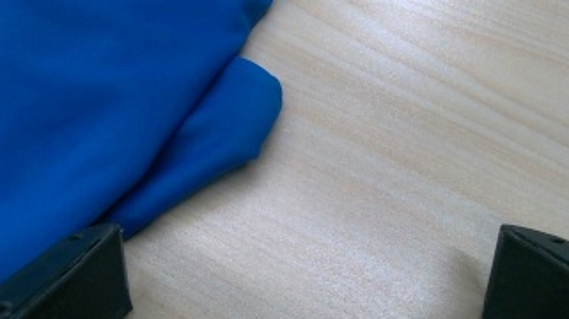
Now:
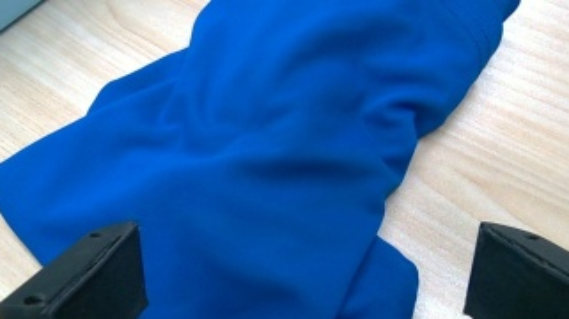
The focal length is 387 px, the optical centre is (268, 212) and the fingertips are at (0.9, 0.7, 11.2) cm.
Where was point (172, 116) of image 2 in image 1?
out of view
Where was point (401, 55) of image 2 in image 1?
out of view
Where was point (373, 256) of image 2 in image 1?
[227, 72]
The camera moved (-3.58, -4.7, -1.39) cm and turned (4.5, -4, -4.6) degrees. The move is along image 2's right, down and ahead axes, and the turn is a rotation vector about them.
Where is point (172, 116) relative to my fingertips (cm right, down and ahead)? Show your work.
Same point in image 1: out of view, so can't triangulate
Depth by eye ≈ 15.0 cm
Right of the camera = (x - centre x) * depth / focal length = (172 - 268) * 15.0 / 387 = -3.7 cm
Down from the camera = (y - centre y) * depth / focal length = (116 - 212) * 15.0 / 387 = -3.7 cm
From the fingertips = (right, down, depth) - fingertips = (-3.7, -3.7, 15.0) - (0.9, 0.7, 11.2) = (-4.6, -4.4, 3.8) cm
Between the fingers? no
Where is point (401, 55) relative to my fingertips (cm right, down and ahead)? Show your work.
Same point in image 1: out of view, so can't triangulate
Depth by eye ≈ 15.0 cm
Right of the camera = (x - centre x) * depth / focal length = (401 - 268) * 15.0 / 387 = 5.2 cm
Down from the camera = (y - centre y) * depth / focal length = (55 - 212) * 15.0 / 387 = -6.1 cm
From the fingertips = (right, down, depth) - fingertips = (5.2, -6.1, 15.0) - (0.9, 0.7, 11.2) = (4.3, -6.8, 3.8) cm
Between the fingers? no
